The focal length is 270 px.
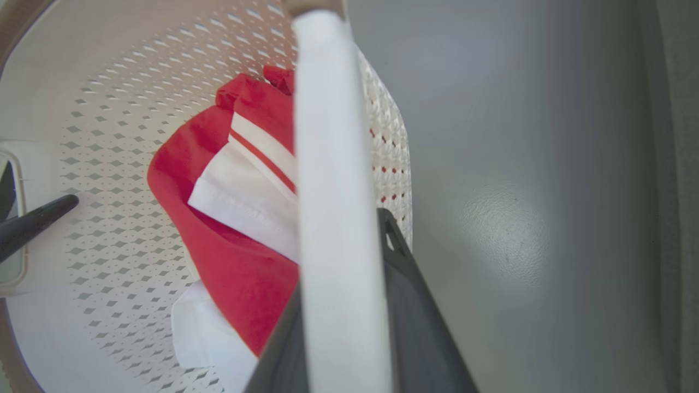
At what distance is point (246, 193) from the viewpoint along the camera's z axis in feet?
0.510

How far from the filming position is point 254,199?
6.11 inches

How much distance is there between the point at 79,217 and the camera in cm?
20.5
